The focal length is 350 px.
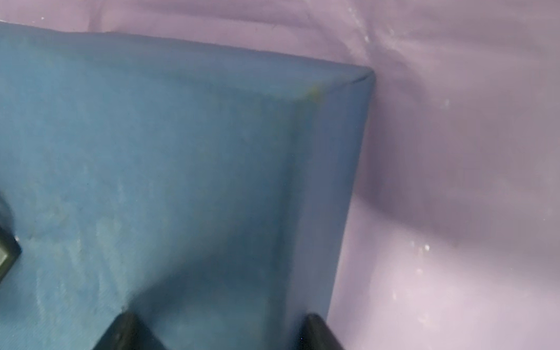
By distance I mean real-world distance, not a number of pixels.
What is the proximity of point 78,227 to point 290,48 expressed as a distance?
9.2cm

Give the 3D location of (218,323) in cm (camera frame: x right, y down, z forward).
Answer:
(-1.5, 3.1, 8.3)

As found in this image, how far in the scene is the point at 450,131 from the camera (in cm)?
12.1

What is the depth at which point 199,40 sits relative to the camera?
145mm

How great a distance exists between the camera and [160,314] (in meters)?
0.09

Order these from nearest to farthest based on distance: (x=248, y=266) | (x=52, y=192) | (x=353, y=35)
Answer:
(x=248, y=266) → (x=52, y=192) → (x=353, y=35)

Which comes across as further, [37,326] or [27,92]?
[37,326]

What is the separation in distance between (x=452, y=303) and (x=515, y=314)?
1.7cm

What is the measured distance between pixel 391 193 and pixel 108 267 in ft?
0.32

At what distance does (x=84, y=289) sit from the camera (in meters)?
0.10

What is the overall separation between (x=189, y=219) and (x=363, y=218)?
80mm

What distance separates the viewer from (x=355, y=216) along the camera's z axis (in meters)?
0.14

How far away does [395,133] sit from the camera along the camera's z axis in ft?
0.42

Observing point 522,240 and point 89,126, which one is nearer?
point 89,126

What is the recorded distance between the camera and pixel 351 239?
14.6cm

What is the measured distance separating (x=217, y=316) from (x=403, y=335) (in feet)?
0.30

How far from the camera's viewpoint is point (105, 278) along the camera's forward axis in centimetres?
9.6

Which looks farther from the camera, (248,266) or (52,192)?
(52,192)

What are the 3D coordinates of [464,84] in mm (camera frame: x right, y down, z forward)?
(55, -27, 116)

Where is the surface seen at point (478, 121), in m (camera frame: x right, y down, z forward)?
(0.059, -0.016, 0.118)

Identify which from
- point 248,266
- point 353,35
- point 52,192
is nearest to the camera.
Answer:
point 248,266

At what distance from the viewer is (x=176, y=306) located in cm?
8.7

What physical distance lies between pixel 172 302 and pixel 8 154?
0.07 m
